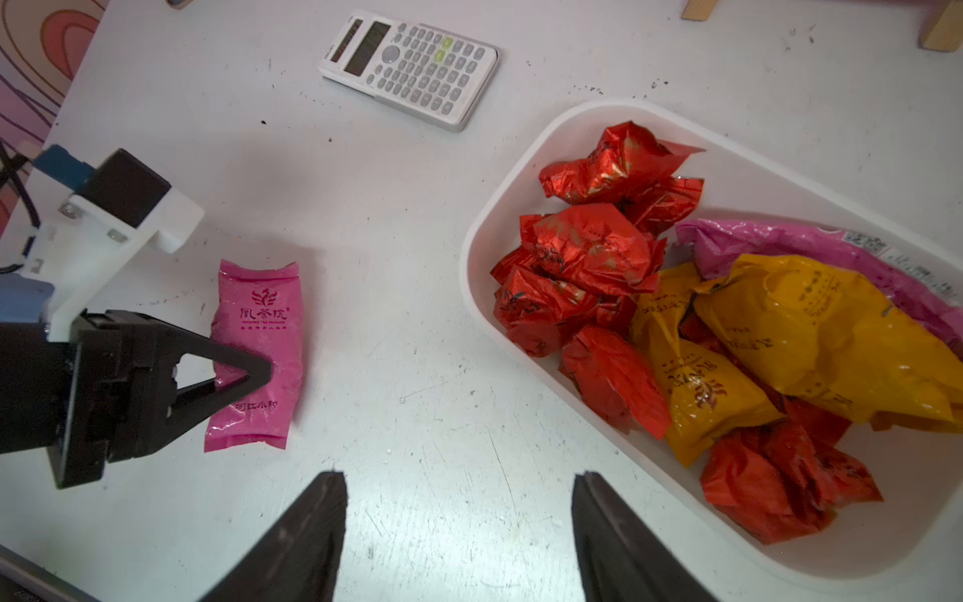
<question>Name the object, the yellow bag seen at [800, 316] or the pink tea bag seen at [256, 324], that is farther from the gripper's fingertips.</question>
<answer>The pink tea bag</answer>
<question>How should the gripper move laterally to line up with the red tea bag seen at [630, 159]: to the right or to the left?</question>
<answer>Right</answer>
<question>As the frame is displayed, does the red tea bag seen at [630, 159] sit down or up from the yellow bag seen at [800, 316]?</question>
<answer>Up</answer>
